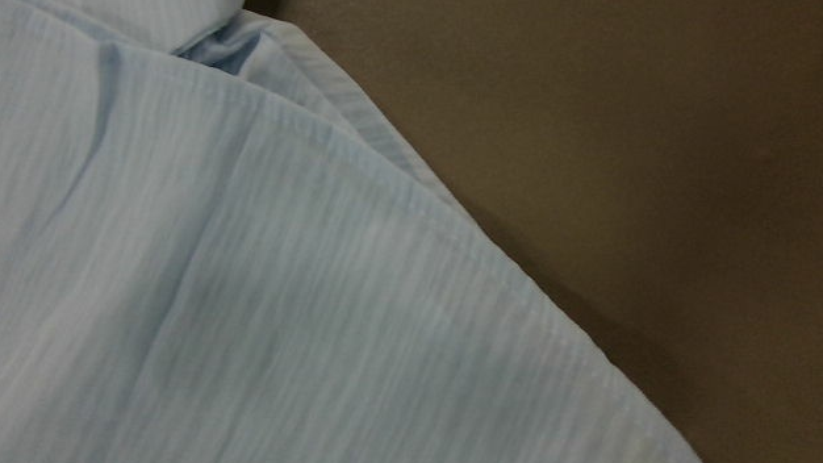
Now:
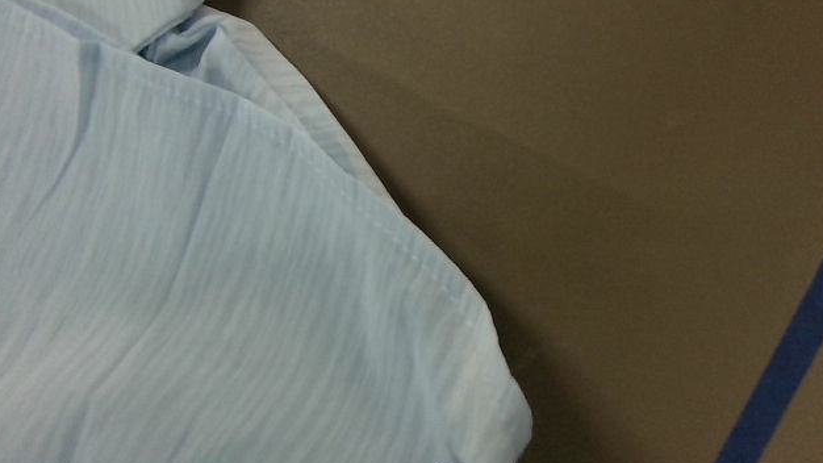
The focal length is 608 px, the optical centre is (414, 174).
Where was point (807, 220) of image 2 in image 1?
out of view
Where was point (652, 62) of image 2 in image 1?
[737, 87]
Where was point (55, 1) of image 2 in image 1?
[80, 8]
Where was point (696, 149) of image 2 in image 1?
[788, 184]
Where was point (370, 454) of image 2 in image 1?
out of view
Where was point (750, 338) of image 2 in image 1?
out of view
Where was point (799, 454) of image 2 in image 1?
out of view
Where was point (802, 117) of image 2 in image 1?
out of view
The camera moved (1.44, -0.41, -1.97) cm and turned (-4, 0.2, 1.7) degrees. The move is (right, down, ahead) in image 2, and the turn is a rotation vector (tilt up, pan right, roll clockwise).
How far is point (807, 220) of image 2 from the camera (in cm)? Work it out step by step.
Same point in image 1: out of view, so can't triangulate
Depth by eye ≈ 17.3 cm
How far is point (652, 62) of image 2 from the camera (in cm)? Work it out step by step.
Same point in image 1: (737, 87)
Lens distortion: small
Corrected for the turn = (737, 87) rotated by (4, -0.2, -1.7) degrees = (735, 34)
Disparity in x = 735 − 652 = 83 px
Pixels from centre = 735 − 414 = 321 px
Depth = (focal length × move right − pixels from centre × move ahead) ÷ disparity = (608 × 1.44 − 321 × (-1.97)) ÷ 83 = (875.52 − (-632.37)) ÷ 83 = 1507.89 ÷ 83 = 18.2 cm
